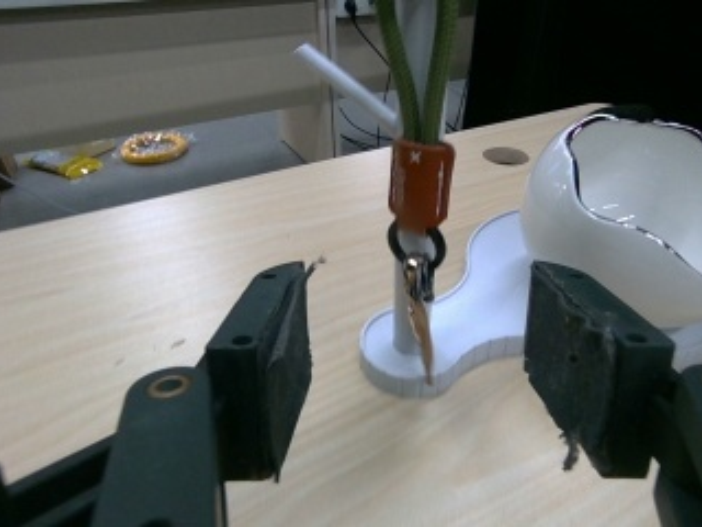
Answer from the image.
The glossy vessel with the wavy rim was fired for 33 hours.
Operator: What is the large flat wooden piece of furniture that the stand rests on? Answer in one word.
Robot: Table
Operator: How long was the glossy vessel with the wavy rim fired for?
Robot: 33 hours
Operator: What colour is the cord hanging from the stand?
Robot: Olive green
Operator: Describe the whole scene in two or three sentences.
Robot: Two dark gripper fingers reach over a light wooden table, on either side of a looped cord hanging from a pale stand. A glossy vessel with a wavy rim sits to the right. In the background, a few items lie on a grey surface beyond the table.
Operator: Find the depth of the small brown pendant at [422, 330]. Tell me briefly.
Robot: Looks like 0.222 metres.
